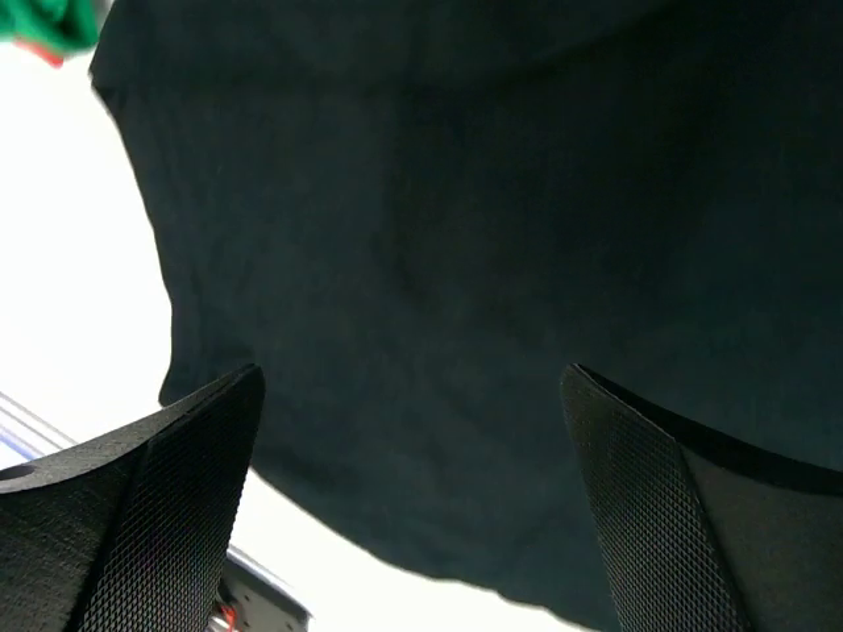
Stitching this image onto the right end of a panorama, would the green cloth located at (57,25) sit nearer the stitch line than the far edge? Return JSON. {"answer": "yes"}
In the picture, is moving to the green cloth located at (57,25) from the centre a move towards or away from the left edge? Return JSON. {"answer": "towards"}
